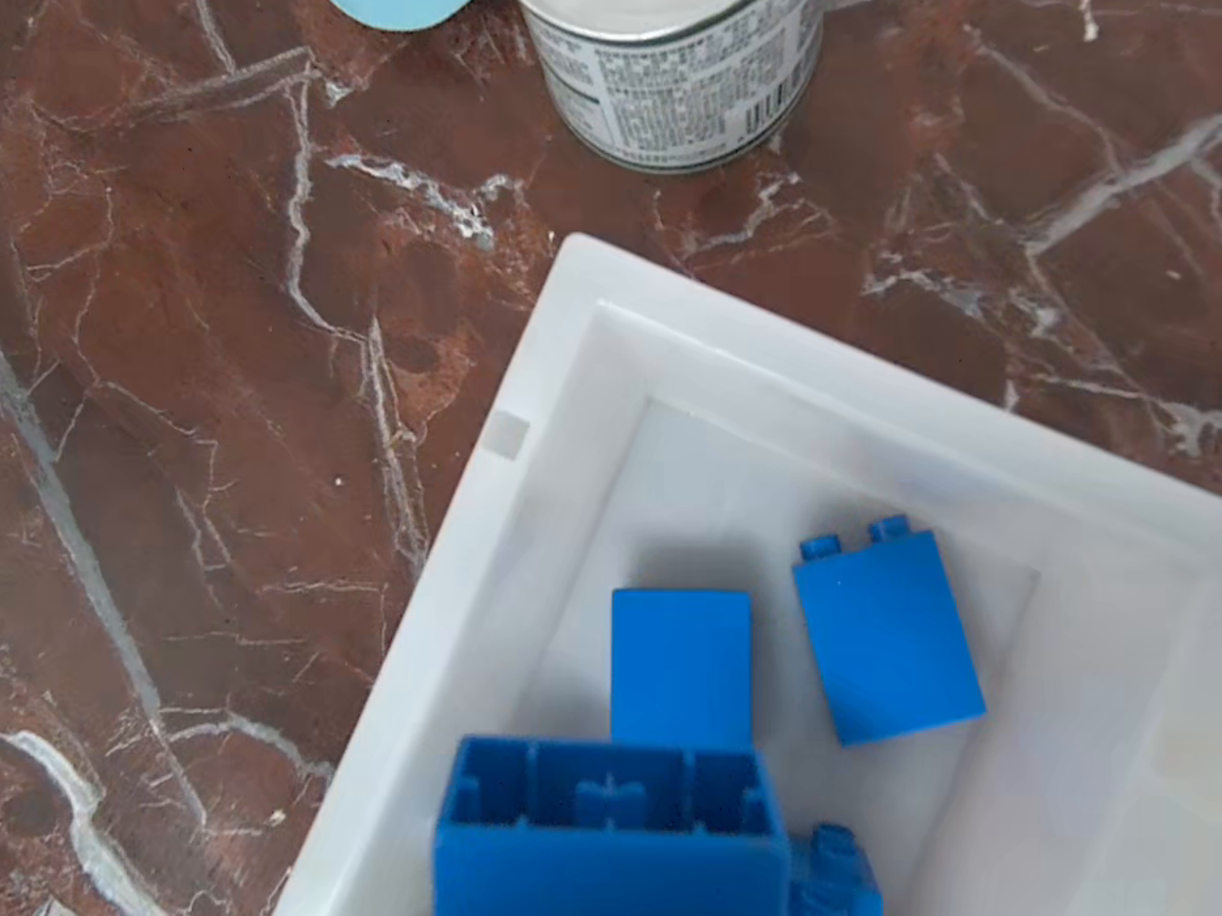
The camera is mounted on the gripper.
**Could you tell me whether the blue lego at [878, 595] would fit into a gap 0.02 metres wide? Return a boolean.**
false

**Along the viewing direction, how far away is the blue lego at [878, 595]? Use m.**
0.196

